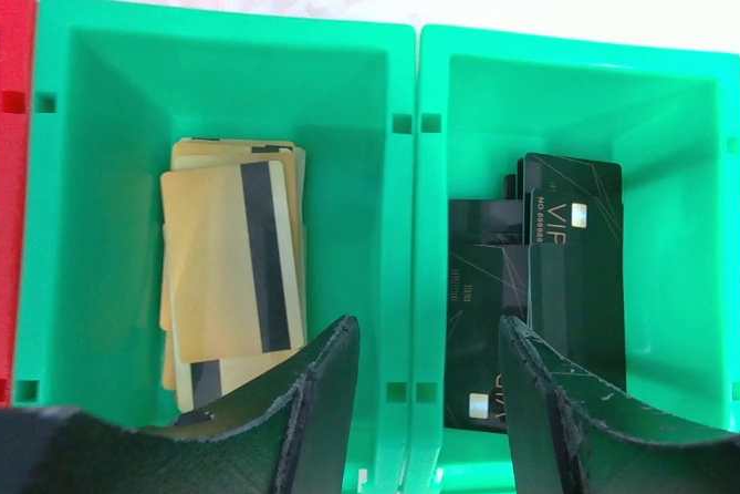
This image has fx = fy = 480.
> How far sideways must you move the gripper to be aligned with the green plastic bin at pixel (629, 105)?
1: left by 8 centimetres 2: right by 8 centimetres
2: right by 8 centimetres
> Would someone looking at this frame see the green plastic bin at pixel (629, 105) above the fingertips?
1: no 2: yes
2: yes
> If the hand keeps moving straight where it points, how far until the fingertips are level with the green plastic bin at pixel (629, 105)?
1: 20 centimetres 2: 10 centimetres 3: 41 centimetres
2: 10 centimetres
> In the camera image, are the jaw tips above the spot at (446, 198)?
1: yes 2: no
2: no
